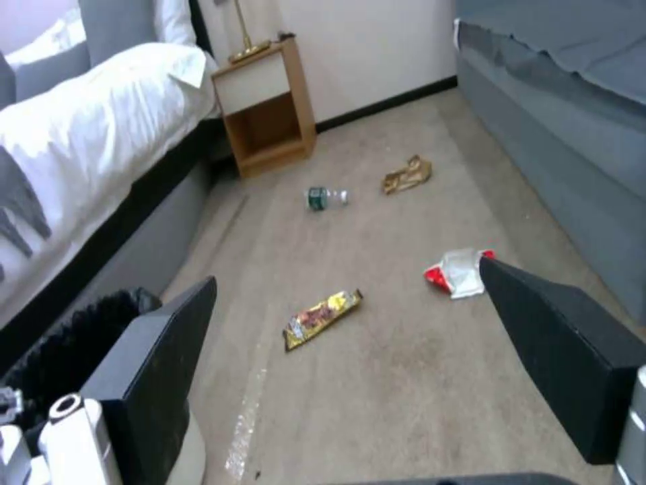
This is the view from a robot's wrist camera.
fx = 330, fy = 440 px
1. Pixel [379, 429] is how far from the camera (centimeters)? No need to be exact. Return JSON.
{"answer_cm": 58}
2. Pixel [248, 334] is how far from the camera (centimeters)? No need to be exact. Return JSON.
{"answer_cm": 88}
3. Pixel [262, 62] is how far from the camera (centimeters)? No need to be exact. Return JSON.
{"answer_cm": 159}
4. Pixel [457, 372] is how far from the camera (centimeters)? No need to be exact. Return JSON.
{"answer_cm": 61}
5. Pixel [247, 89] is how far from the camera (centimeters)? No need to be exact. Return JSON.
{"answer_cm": 165}
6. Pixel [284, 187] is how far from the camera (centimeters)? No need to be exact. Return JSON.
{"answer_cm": 156}
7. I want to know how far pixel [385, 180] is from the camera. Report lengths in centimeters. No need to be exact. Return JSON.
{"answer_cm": 118}
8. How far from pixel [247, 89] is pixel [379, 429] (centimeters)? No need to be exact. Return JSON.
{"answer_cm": 142}
